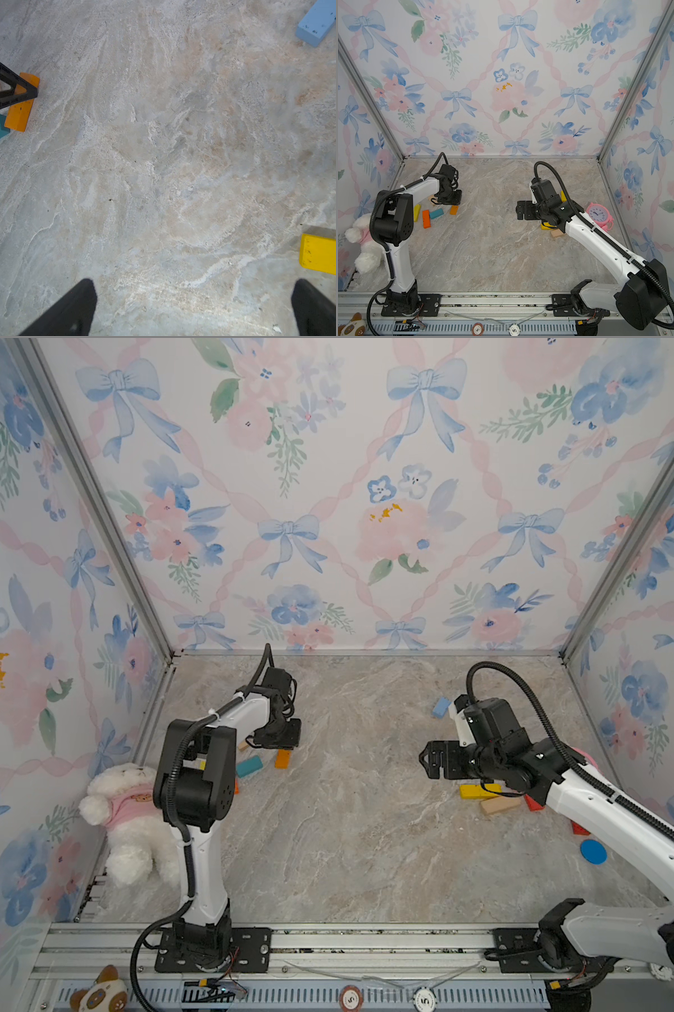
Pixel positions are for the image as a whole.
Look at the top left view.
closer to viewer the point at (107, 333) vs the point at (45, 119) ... point at (107, 333)
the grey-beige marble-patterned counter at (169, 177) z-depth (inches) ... 10.8
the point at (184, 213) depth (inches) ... 10.3
